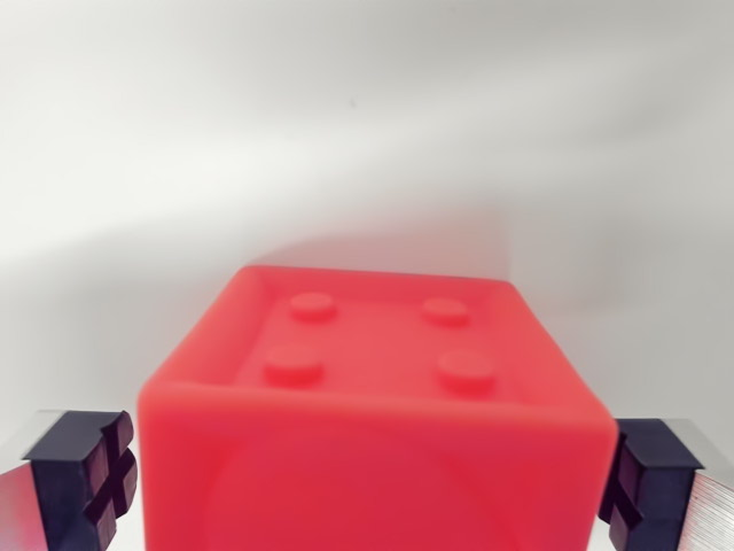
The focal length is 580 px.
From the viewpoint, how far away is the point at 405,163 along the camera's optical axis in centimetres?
10.8

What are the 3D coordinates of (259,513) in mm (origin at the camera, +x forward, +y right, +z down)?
(70, -14, 28)

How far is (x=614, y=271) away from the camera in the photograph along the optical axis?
0.375 ft

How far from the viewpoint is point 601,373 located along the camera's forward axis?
0.397 feet

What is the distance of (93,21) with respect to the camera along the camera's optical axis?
101 mm

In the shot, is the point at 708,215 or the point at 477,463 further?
the point at 708,215

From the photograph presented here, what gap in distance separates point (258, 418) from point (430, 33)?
0.235 ft

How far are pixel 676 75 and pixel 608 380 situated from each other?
0.197 ft

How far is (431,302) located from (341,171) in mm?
31

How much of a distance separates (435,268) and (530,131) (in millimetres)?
31

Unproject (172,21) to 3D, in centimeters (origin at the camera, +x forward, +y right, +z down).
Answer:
(10.1, -3.5, -4.4)

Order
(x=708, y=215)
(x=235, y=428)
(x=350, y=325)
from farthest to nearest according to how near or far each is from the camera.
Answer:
(x=708, y=215) > (x=350, y=325) > (x=235, y=428)

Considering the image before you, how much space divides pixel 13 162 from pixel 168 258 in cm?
3.2

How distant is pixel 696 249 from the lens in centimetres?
11.3

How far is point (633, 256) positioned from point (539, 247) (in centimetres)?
1.8

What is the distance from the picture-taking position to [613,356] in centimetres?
12.0

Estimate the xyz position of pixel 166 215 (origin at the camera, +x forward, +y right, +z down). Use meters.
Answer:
(0.111, -0.040, -0.012)

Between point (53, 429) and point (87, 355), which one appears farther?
point (87, 355)

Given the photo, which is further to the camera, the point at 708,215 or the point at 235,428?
the point at 708,215

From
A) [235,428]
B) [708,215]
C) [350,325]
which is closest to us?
[235,428]

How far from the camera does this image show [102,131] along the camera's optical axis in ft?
0.350

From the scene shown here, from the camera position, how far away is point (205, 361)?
7.5 cm

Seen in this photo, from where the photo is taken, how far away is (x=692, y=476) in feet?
0.287
